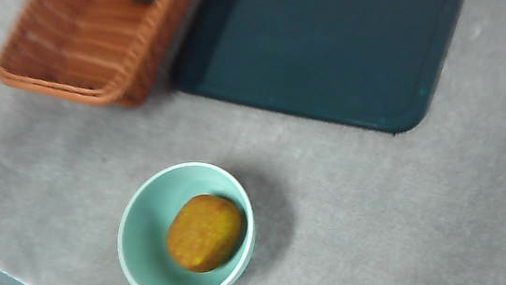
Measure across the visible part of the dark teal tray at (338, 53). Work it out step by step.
Physical size ≈ 26.3 cm
Edges: (196, 17), (441, 61)
Apparent size = sqrt((441 - 196)^2 + (61 - 17)^2) = 249 px
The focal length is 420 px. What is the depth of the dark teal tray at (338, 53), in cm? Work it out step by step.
Distance = focal length * physical size / apparent size = 420 * 26.3 / 249 = 44.4 cm
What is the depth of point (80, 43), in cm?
51.5
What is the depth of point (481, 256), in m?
0.32
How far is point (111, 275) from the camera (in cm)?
41.5
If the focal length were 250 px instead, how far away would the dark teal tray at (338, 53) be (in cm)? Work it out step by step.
Distance = focal length * physical size / apparent size = 250 * 26.3 / 249 = 26.4 cm
